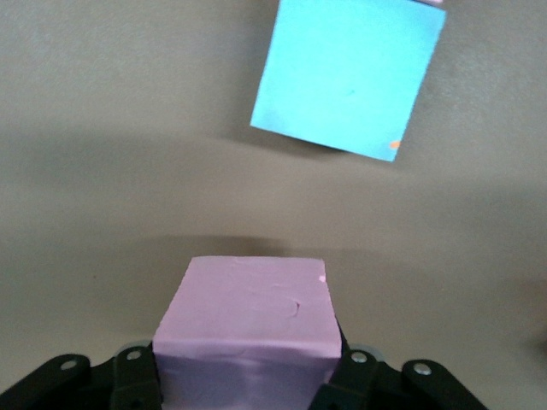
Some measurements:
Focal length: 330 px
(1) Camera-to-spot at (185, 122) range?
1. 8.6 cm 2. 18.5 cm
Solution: 2
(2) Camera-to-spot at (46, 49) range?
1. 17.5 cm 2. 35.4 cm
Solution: 1
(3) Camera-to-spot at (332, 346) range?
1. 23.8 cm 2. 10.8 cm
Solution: 2
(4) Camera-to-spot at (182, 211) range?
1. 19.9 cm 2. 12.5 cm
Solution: 1
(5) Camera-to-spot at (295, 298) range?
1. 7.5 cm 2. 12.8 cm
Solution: 2
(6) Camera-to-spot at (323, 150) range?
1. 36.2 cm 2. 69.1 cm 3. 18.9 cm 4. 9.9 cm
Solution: 3
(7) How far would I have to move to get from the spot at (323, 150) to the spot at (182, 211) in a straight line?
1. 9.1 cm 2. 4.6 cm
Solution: 1
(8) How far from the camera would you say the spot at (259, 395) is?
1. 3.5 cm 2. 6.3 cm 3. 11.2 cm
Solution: 3
